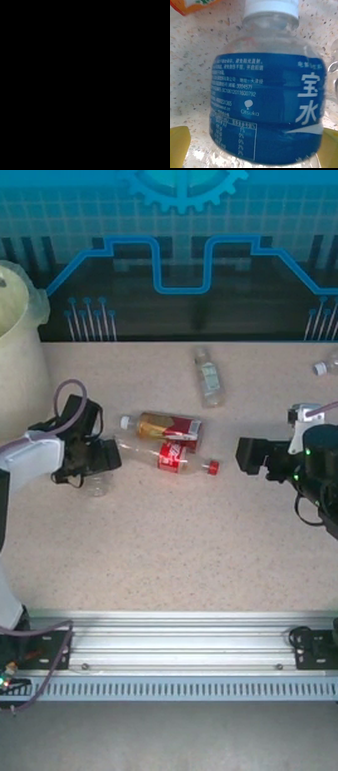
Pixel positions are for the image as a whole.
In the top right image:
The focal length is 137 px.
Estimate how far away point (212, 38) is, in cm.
10.7
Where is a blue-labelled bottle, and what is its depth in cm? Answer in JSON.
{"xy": [267, 101], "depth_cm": 5.2}
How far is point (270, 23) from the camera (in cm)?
6.5
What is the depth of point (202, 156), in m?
0.114
